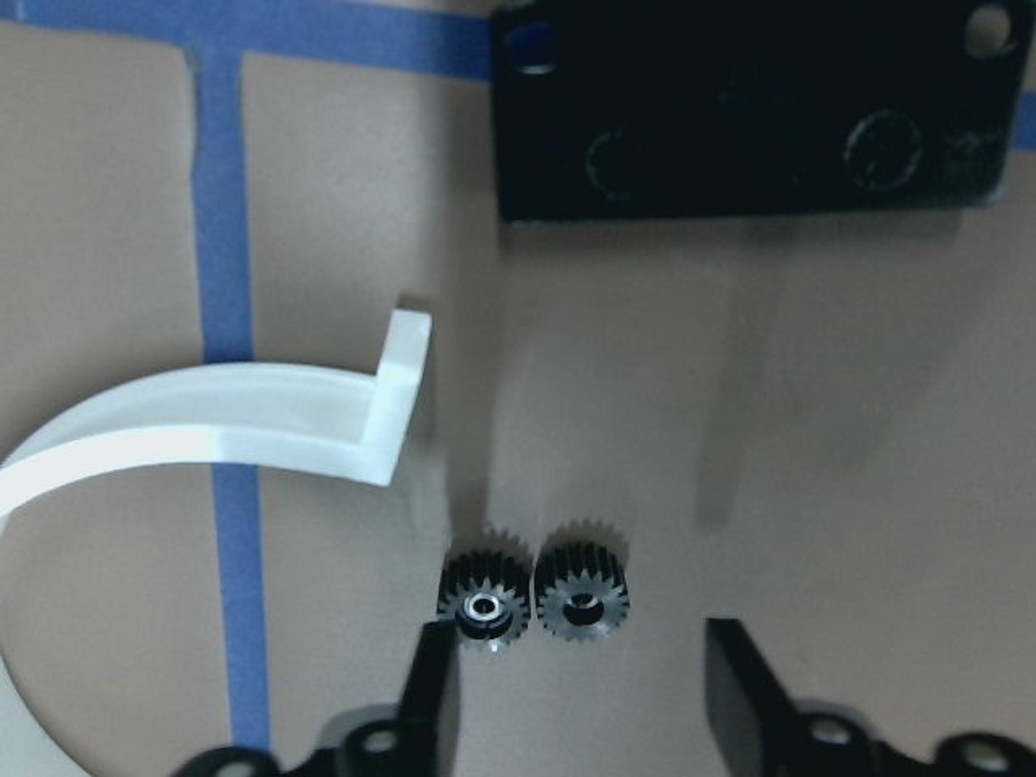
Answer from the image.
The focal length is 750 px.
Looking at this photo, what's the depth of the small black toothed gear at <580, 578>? From where the picture was taken, the small black toothed gear at <580, 578> is about 16.9 cm away.
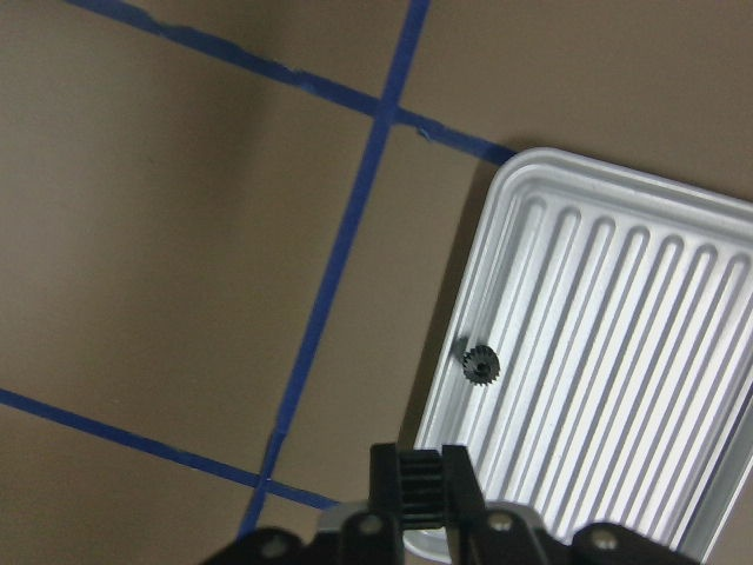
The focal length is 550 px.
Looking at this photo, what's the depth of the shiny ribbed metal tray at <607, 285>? From where the picture was taken, the shiny ribbed metal tray at <607, 285> is about 30.9 cm away.
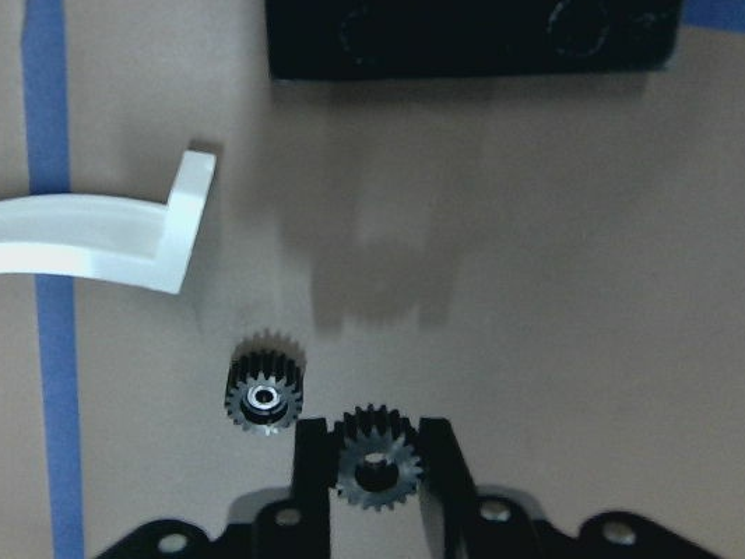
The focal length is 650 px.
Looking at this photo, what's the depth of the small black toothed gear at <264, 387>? From where the picture was taken, the small black toothed gear at <264, 387> is about 17.9 cm away.
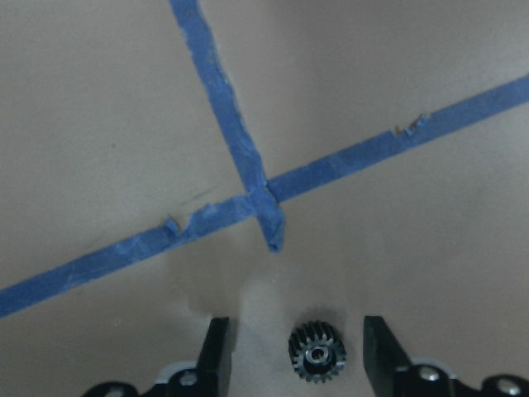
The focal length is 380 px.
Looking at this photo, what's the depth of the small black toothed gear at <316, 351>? From where the picture was taken, the small black toothed gear at <316, 351> is about 15.6 cm away.
